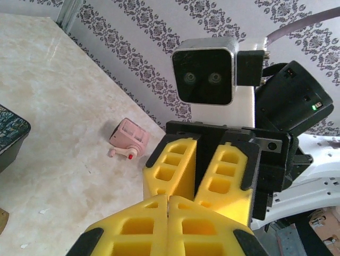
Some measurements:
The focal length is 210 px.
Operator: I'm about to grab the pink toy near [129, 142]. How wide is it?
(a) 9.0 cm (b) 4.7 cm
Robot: a
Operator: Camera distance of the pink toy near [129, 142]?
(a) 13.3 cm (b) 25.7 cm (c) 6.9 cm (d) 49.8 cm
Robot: d
